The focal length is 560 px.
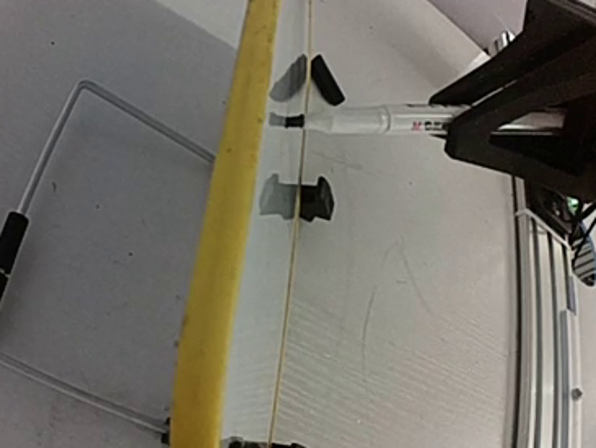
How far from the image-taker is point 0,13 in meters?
0.273

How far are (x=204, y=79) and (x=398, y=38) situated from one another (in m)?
0.266

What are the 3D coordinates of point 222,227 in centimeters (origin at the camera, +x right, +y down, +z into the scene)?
(-0.9, 0.0, 6.6)

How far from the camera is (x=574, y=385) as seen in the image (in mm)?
450

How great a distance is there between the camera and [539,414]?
410mm

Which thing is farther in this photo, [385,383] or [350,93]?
[350,93]

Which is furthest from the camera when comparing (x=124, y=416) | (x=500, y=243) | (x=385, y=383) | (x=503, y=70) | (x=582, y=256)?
(x=582, y=256)

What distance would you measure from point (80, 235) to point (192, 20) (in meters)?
0.189

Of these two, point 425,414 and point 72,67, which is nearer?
point 72,67

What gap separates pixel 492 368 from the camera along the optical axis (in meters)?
0.411

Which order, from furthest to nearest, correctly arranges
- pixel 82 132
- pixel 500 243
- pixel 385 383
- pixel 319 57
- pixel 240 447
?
1. pixel 500 243
2. pixel 319 57
3. pixel 385 383
4. pixel 82 132
5. pixel 240 447

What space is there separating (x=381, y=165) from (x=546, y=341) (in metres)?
0.218

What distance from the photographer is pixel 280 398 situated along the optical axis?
0.945 ft

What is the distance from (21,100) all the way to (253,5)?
0.223 metres

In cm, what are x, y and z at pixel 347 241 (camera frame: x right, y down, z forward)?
(3.3, 1.2, 36.7)

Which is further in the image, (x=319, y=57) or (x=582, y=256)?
(x=582, y=256)

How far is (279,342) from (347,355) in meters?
0.050

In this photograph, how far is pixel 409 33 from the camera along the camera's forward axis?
22.03 inches

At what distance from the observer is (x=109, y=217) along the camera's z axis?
0.269 meters

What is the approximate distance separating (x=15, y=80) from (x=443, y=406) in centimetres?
33.9

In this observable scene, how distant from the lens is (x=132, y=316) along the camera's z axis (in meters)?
0.256

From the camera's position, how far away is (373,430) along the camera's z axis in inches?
12.51

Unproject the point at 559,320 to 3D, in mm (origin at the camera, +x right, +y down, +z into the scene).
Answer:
(249, 93, 485)
